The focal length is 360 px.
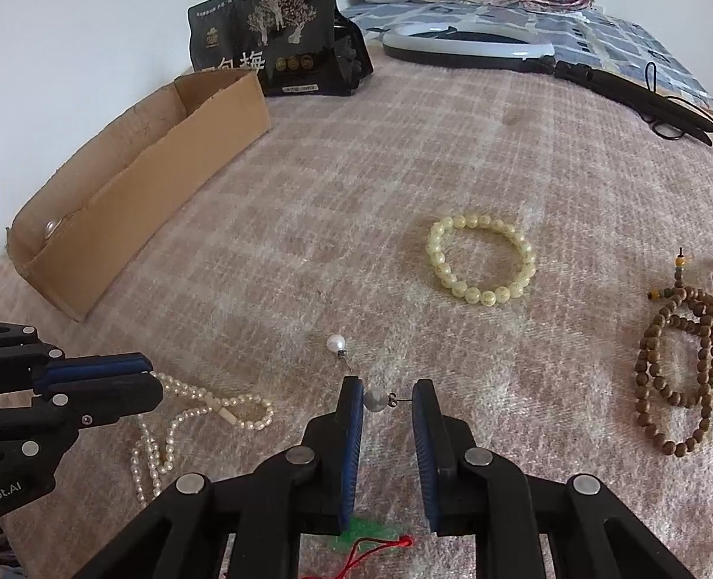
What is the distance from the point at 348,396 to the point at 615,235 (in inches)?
7.27

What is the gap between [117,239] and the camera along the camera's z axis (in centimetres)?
21.5

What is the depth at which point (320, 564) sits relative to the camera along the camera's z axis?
4.25 inches

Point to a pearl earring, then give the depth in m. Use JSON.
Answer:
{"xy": [376, 400], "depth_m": 0.144}

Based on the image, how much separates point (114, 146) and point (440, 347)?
39.1 cm

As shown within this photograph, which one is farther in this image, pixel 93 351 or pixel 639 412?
pixel 93 351

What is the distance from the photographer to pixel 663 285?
0.482ft

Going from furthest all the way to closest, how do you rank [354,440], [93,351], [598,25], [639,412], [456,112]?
[598,25], [456,112], [93,351], [639,412], [354,440]

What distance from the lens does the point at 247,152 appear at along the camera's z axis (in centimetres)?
29.2

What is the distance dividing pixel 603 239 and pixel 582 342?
2.99 inches

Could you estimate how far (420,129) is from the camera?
0.27m

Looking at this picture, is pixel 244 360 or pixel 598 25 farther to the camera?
pixel 598 25

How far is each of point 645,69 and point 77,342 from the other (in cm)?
86.8

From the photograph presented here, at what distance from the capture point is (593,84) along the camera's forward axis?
293mm

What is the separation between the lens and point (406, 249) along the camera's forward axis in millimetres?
192

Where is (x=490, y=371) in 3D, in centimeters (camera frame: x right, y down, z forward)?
(5.7, 3.5, 14.3)

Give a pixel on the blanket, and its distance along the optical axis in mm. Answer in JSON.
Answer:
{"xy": [379, 169], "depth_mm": 241}

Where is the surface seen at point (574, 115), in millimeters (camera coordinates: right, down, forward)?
(204, -168, 265)

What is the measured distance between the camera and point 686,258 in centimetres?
15.1
